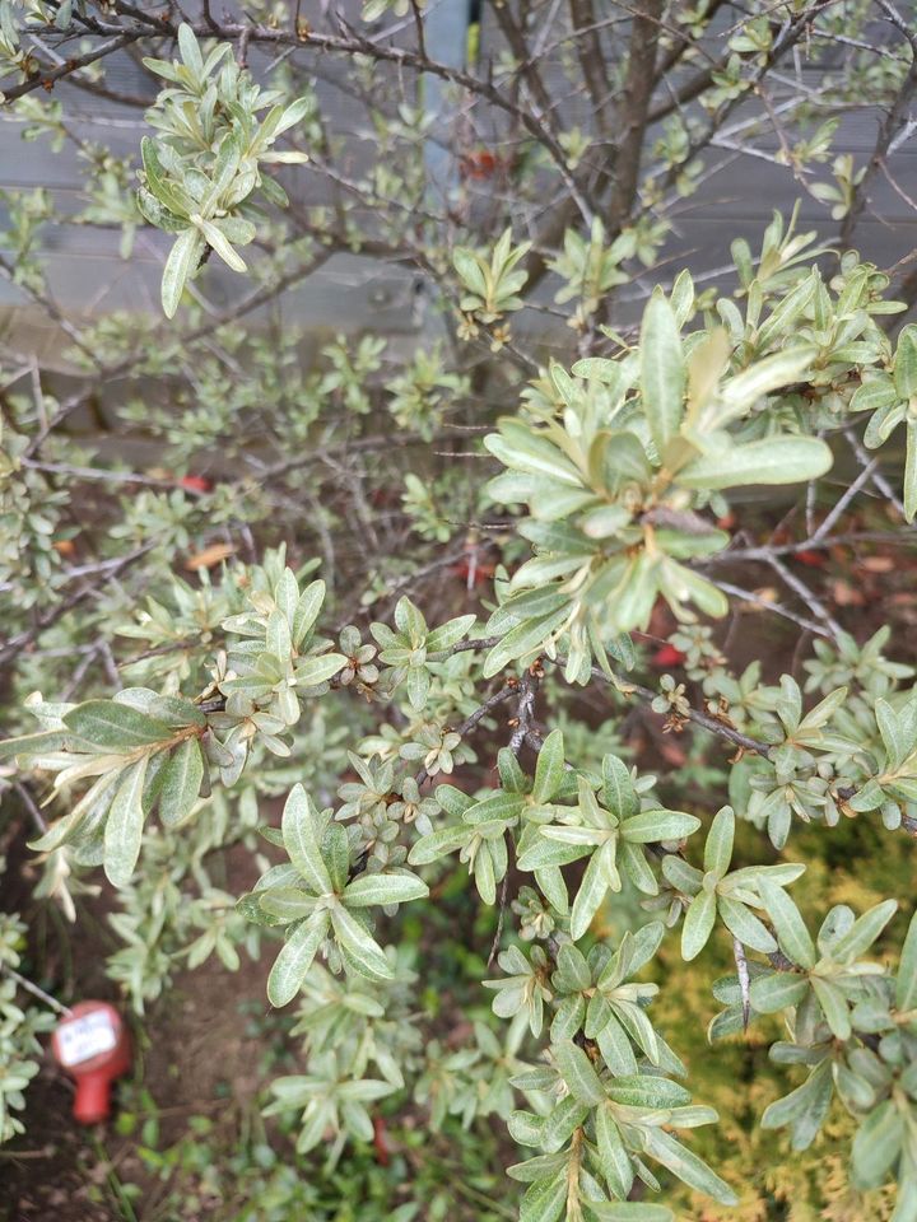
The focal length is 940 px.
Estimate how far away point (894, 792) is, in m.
0.315
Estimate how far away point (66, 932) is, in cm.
70.0
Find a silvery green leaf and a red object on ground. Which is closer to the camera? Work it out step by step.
Silvery green leaf: pixel (661, 369), depth ≈ 23.0 cm
Red object on ground: pixel (92, 1055), depth ≈ 61.0 cm
Compare the depths: 23.0 < 61.0
Closer: silvery green leaf
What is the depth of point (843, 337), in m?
0.320
